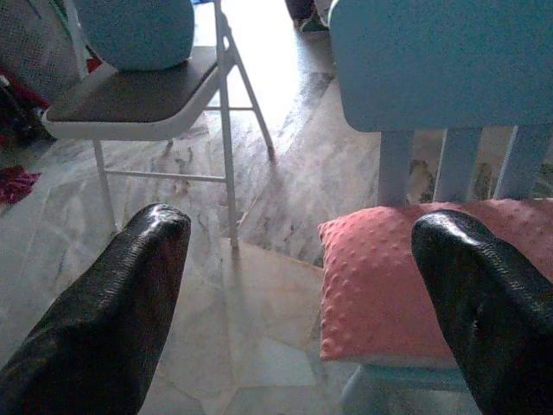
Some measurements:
how far away is the spot at column 297, row 99 from the camera in this shot
[a] 206 cm
[b] 133 cm
Answer:
b
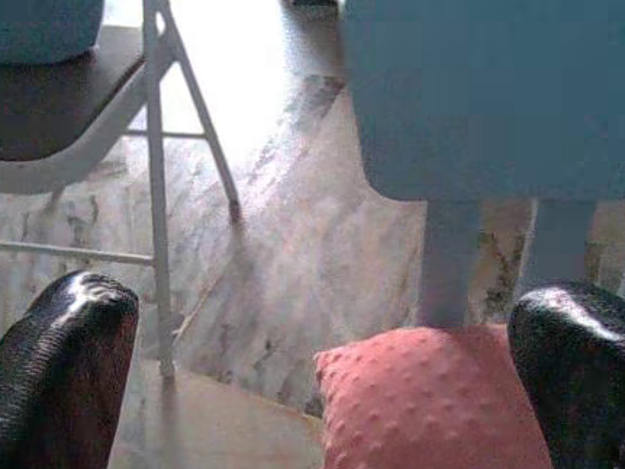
how far away is the spot at column 63, row 234 from the camera in this shot
[a] 110 cm
[b] 32 cm
[c] 60 cm
[d] 17 cm
Answer:
a
